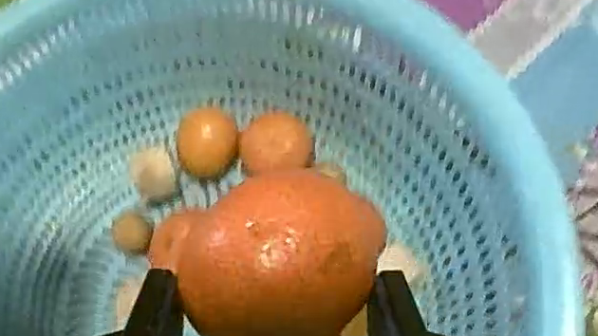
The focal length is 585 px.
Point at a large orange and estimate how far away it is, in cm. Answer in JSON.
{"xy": [276, 269], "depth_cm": 10.6}
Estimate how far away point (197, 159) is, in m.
0.331
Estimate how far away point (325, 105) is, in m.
0.318
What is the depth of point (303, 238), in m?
0.108
